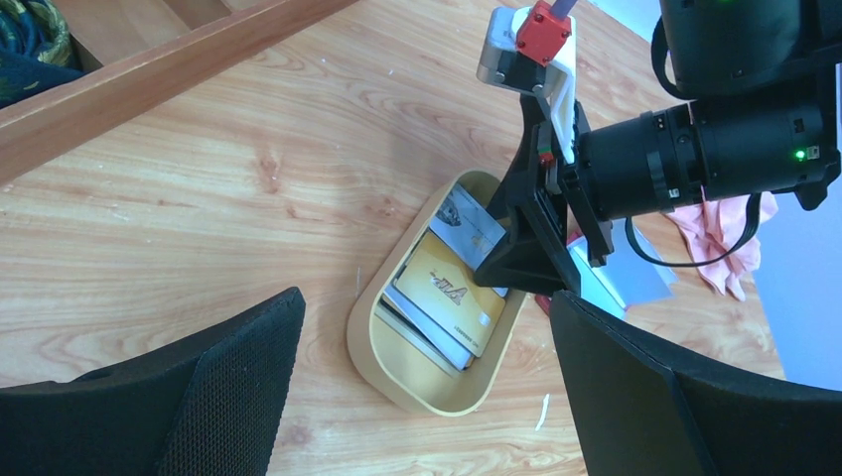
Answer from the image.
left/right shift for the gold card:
0.025 metres right
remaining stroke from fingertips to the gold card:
0.087 metres
